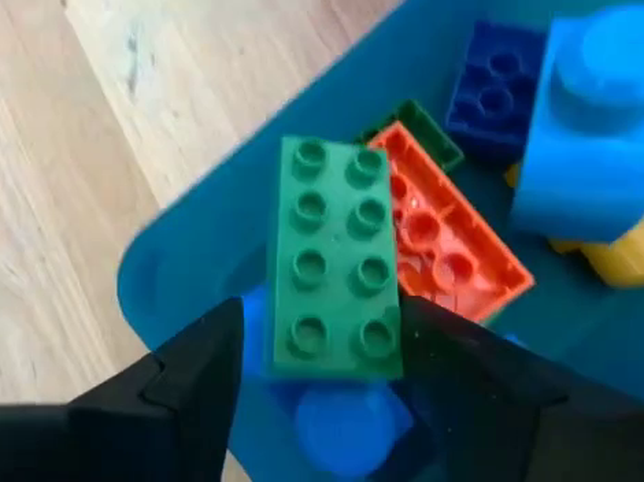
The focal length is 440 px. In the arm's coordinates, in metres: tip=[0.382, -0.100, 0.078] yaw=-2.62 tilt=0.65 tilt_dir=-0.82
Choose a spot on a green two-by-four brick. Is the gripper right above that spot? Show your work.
Green two-by-four brick: pixel (336, 256)
Where the gripper would land: (321, 313)
Gap right in the image ≈ 0.004 m
Gap up in the image ≈ 0.014 m
Image right, in the arm's axes = (cos(yaw), sin(yaw)) = (cos(-2.62), sin(-2.62)) = (-0.867, -0.498)
Image up, in the arm's axes = (-sin(yaw), cos(yaw)) = (0.498, -0.867)
Move = gap right * image right + gap up * image up = 0.004 * (-0.867, -0.498) + 0.014 * (0.498, -0.867) = (0.004, -0.014) m
New position = tip + move = (0.382, -0.100) + (0.004, -0.014) = (0.386, -0.114) m
Length of the move = sqrt(0.004^2 + (-0.014)^2) = 0.015 m
Lined up (within 0.02 m)? 0.015 < 0.02, so yes
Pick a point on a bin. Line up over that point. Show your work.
Bin: pixel (180, 264)
Where the gripper would land: (321, 313)
Gap right in the image ≈ -0.047 m
Gap up in the image ≈ 0.018 m
Image right, in the arm's axes = (cos(yaw), sin(yaw)) = (cos(-2.62), sin(-2.62)) = (-0.867, -0.498)
Image up, in the arm's axes = (-sin(yaw), cos(yaw)) = (0.498, -0.867)
Move = gap right * image right + gap up * image up = -0.047 * (-0.867, -0.498) + 0.018 * (0.498, -0.867) = (0.050, 0.008) m
New position = tip + move = (0.382, -0.100) + (0.050, 0.008) = (0.432, -0.092) m
Length of the move = sqrt(0.050^2 + 0.008^2) = 0.051 m
Lined up before the move (within 0.02 m)? 0.051 >= 0.02, so no
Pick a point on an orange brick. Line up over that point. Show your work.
Orange brick: pixel (450, 243)
Where the gripper would land: (321, 313)
Gap right in the image ≈ 0.039 m
Gap up in the image ≈ 0.023 m
Image right, in the arm's axes = (cos(yaw), sin(yaw)) = (cos(-2.62), sin(-2.62)) = (-0.867, -0.498)
Image up, in the arm's axes = (-sin(yaw), cos(yaw)) = (0.498, -0.867)
Move = gap right * image right + gap up * image up = 0.039 * (-0.867, -0.498) + 0.023 * (0.498, -0.867) = (-0.022, -0.039) m
New position = tip + move = (0.382, -0.100) + (-0.022, -0.039) = (0.360, -0.139) m
Length of the move = sqrt((-0.022)^2 + (-0.039)^2) = 0.045 m
Lined up before the move (within 0.02 m)? 0.045 >= 0.02, so no
